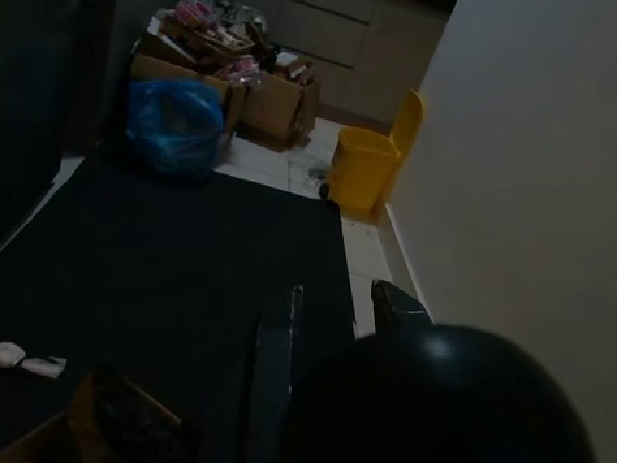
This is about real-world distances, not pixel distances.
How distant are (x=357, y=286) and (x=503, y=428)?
1.401 meters

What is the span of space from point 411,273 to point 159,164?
0.809m

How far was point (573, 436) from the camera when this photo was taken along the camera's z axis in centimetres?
8.8

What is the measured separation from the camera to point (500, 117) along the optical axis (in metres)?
1.206

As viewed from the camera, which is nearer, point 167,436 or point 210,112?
point 167,436

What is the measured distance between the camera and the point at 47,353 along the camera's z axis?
3.197ft

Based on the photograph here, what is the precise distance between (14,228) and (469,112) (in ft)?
3.802

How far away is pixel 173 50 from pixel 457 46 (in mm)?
891

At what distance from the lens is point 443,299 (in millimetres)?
1256

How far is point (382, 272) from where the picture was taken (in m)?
1.567

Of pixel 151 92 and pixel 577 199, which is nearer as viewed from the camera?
pixel 577 199

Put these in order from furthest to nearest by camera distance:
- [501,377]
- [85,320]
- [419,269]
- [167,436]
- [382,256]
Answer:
[382,256] > [419,269] > [85,320] > [167,436] > [501,377]

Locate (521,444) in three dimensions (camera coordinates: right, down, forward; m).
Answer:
(0.031, 0.031, 0.079)

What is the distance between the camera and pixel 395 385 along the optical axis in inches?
3.27

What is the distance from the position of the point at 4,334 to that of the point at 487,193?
1.031m

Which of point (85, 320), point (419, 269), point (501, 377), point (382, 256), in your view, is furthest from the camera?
point (382, 256)

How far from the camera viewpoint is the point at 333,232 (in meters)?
1.688

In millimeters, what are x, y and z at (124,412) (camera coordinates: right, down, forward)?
(-243, 238, 693)

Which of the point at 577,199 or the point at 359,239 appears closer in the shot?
the point at 577,199

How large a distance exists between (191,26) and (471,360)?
178.9 cm

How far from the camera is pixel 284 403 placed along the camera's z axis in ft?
0.255

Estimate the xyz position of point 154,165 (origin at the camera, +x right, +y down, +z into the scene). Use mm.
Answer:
(-474, -203, 1583)

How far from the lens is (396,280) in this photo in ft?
4.968
